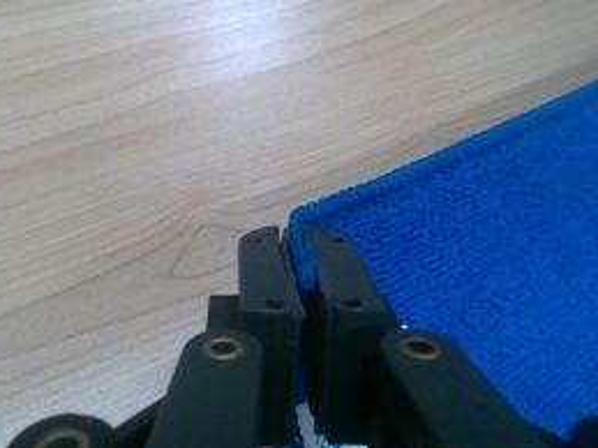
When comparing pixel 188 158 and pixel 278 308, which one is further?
pixel 188 158

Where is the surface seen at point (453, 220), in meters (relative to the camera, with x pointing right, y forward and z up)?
(0.048, 0.167, 0.001)

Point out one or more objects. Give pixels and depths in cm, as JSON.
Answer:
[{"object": "cloth", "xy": [557, 229], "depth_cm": 17.8}]

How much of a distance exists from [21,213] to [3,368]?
4.4cm

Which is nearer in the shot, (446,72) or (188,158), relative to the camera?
(188,158)

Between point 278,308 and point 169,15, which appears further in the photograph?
point 169,15

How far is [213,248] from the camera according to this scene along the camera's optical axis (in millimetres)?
143

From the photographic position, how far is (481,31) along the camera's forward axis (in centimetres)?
23.7

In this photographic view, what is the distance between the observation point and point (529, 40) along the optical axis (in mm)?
242

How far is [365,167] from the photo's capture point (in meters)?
0.17

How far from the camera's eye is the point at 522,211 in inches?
6.99

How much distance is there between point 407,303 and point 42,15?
0.534ft

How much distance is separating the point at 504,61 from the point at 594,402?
15.0cm

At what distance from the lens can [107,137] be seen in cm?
15.4

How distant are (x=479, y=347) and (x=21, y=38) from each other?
6.99 inches

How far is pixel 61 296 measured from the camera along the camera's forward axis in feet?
0.40

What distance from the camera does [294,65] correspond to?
194mm

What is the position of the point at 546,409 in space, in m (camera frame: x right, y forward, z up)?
(0.059, 0.127, -0.045)
